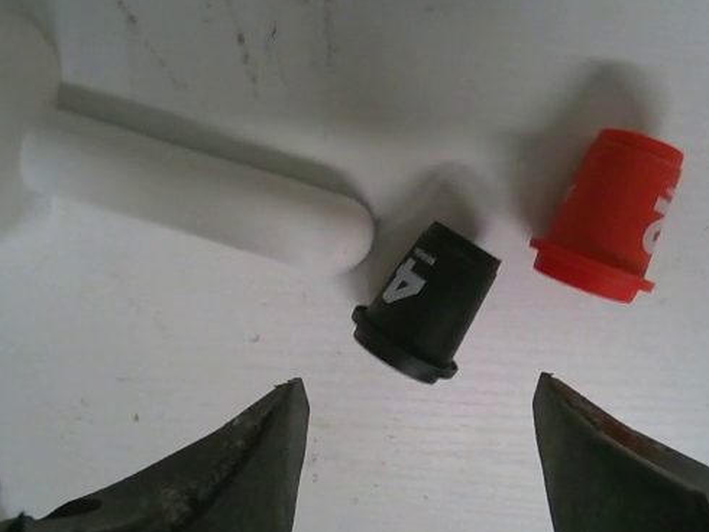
(1) Can the hand, opened 2 inches, get around the white tube at 81,159?
Solution: Yes
(2) What's your best estimate of how long the white tube at 81,159 is?
Solution: 3.9 inches
(3) Depth estimate for the white tube at 81,159, please.
Solution: 6.1 inches
